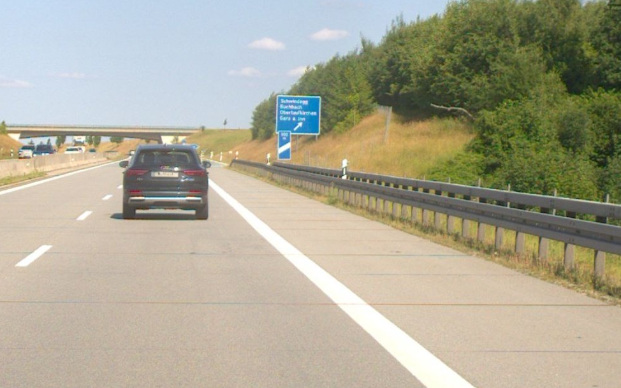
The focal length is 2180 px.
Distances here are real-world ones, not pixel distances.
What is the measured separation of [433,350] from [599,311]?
4.66m

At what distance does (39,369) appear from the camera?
14.8 metres

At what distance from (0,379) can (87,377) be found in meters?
0.58

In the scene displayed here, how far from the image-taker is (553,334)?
18.0 m

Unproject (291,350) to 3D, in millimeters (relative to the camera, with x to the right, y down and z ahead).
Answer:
(-143, 1169, 16411)

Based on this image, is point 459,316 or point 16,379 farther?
point 459,316

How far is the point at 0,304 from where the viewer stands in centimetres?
2062

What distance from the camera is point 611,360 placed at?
630 inches

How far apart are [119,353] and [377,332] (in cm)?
300

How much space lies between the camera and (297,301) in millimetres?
21487

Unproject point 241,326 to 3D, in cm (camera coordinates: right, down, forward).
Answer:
(-58, 111, 1842)

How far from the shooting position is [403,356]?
52.8ft

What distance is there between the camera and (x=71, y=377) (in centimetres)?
1428

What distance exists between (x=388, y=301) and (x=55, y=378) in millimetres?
7736

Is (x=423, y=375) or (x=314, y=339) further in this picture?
(x=314, y=339)

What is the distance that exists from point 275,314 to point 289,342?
2.87m

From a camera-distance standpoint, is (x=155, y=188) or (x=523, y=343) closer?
(x=523, y=343)

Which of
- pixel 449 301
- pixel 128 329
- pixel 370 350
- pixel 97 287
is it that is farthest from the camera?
pixel 97 287

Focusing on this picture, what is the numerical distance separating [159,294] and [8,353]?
6.28 metres

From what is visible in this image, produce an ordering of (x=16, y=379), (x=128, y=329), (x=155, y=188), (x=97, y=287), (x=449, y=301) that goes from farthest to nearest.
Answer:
(x=155, y=188), (x=97, y=287), (x=449, y=301), (x=128, y=329), (x=16, y=379)

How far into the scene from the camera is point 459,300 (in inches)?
861

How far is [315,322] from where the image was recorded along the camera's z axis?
62.6ft

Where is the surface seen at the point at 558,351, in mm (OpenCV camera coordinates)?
(1878, 1186, 16669)
